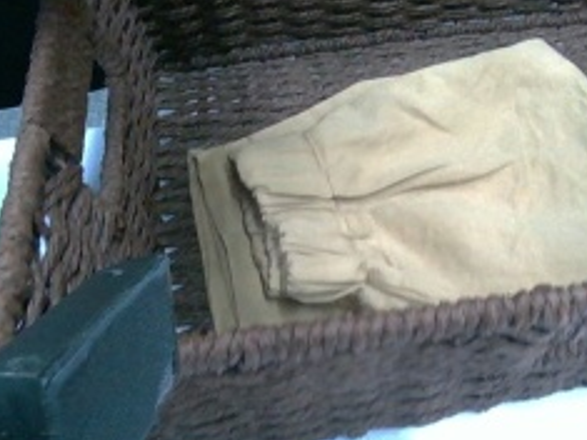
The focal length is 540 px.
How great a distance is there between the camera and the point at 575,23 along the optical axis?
1.177ft

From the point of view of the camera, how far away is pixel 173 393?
15.8 cm

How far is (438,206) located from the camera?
0.26 m

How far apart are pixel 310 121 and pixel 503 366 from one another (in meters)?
0.19

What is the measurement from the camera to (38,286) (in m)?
0.17

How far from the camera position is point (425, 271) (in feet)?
0.80

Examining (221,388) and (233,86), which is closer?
(221,388)

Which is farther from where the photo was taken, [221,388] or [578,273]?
[578,273]

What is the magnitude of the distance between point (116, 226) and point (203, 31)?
179 mm

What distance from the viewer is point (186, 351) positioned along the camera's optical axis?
0.440 ft

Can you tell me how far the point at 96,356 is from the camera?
69 mm

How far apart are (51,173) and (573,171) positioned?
0.777 ft

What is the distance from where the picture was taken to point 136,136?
29.3cm

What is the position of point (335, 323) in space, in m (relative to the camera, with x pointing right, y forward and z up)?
(0.011, 0.135, -0.026)

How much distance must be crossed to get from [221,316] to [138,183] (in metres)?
0.08

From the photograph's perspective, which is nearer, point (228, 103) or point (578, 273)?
point (578, 273)

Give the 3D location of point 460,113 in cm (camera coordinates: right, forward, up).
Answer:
(9.2, 29.4, 5.8)
